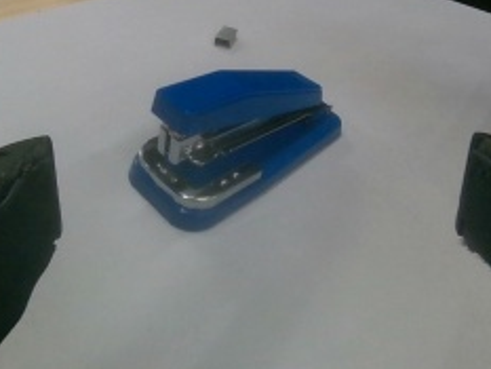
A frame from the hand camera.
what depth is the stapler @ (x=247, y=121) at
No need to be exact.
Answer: approx. 0.23 m
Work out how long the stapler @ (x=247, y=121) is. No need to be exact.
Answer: approx. 0.11 m
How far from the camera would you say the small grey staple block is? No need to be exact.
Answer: approx. 0.37 m
